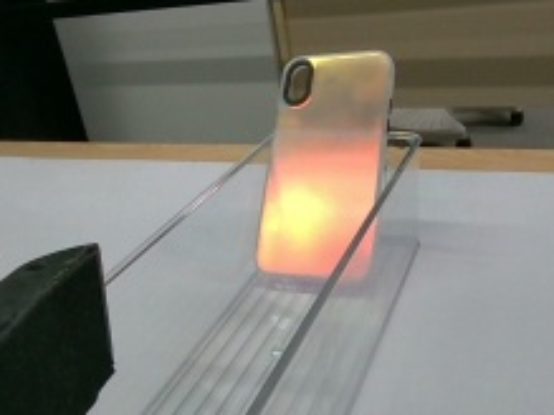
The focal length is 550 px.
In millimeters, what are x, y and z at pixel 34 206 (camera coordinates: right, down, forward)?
(-218, -1, 509)

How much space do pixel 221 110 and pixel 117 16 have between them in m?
0.404

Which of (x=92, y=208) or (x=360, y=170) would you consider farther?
(x=92, y=208)

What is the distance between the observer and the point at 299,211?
0.338 m

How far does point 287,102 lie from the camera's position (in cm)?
35.6

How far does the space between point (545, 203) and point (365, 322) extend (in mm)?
201

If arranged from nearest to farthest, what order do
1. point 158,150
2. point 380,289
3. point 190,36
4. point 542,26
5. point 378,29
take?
1. point 380,289
2. point 158,150
3. point 542,26
4. point 378,29
5. point 190,36

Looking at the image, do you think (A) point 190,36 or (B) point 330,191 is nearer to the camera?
(B) point 330,191

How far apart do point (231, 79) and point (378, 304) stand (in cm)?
144.2

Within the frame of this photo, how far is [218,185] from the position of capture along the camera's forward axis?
1.014 ft

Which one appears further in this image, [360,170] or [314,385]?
[360,170]

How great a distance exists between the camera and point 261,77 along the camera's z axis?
159.5 cm

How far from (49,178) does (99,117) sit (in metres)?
1.417

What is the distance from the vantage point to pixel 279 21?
1500 millimetres

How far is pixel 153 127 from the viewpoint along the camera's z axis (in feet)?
6.039

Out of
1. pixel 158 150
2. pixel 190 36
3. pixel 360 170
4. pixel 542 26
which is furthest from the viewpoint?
pixel 190 36

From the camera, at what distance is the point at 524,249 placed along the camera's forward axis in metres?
0.329

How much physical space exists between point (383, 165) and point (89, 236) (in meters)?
0.241

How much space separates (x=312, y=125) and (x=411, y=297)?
4.79 inches

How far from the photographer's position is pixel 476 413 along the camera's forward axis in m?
0.227

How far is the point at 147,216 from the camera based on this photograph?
17.87 inches

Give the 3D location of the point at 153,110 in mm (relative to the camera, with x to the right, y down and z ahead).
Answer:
(-394, -311, 1803)

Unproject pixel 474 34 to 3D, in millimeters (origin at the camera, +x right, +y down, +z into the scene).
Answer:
(484, -424, 1331)
